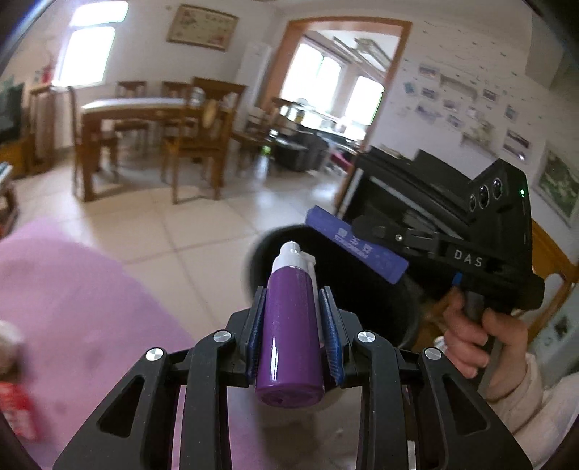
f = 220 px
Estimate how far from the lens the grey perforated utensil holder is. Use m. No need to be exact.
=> Not in this picture.
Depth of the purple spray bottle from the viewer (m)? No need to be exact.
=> 0.1 m.
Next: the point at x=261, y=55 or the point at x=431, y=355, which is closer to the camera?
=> The point at x=431, y=355.
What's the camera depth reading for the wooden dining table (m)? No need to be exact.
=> 1.2 m.
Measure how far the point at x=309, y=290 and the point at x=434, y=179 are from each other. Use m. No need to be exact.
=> 1.9 m.
